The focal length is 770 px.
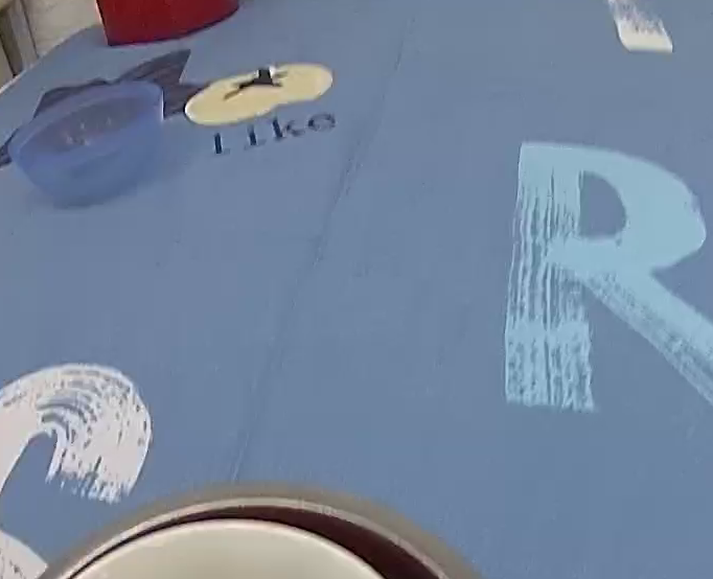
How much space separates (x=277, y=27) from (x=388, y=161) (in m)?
0.309

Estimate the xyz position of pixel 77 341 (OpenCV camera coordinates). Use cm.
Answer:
(-13.3, 2.1, 35.7)

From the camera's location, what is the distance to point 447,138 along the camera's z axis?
1.501 ft

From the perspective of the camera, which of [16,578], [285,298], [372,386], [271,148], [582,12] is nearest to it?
[16,578]

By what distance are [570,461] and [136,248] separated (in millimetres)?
261

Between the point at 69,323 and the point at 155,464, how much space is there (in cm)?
11.7

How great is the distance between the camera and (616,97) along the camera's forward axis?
0.485m

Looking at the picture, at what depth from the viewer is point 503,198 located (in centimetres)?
39.7

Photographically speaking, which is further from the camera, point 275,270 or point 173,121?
point 173,121

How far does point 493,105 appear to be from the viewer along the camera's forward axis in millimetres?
490

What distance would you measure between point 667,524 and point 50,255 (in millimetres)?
351

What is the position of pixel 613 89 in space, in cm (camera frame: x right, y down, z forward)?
(16.9, -14.0, 49.6)

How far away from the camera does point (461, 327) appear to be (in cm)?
32.2

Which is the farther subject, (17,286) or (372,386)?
(17,286)

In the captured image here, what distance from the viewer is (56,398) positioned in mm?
328

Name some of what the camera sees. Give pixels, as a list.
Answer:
- small blue bowl (91, 143)

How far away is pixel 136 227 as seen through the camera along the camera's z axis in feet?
1.417

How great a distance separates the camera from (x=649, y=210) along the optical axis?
0.376 metres
